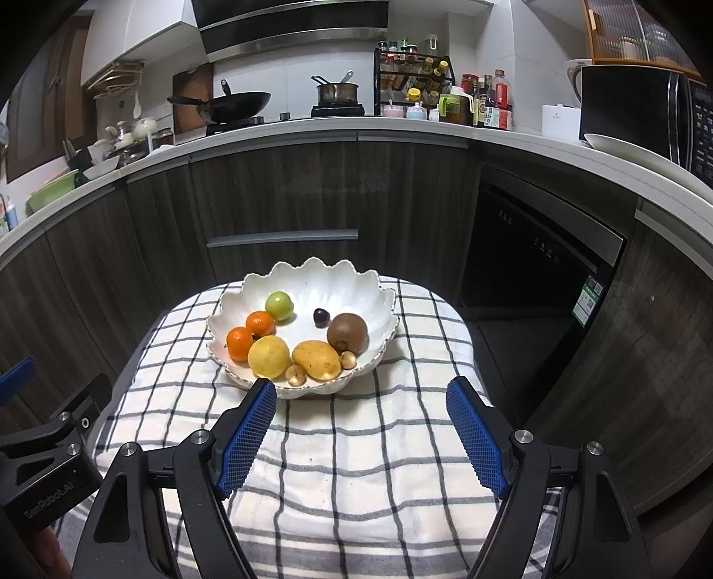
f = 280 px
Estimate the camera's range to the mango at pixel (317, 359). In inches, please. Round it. I'd say 14 in.
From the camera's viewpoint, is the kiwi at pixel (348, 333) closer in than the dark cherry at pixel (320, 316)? yes
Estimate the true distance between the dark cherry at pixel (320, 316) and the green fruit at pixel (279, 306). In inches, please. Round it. It comes to 3 in.
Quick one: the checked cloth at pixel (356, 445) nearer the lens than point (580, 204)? yes
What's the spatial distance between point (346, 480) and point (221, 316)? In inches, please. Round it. Looks like 12 in.
